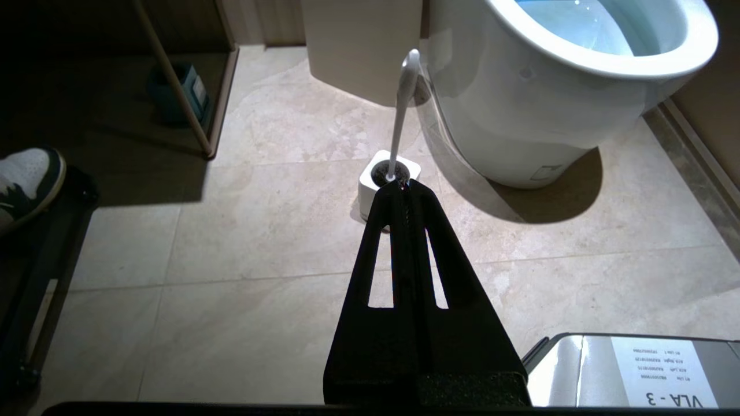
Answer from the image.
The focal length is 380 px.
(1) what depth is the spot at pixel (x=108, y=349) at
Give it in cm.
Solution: 69.6 centimeters
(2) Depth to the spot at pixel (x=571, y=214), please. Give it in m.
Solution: 0.862 meters
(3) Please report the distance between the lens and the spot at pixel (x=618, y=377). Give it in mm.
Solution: 438 millimeters
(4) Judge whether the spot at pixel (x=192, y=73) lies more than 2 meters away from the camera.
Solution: no
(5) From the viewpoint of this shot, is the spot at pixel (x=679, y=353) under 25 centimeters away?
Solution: no
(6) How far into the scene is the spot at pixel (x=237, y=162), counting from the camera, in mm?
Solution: 940 millimeters
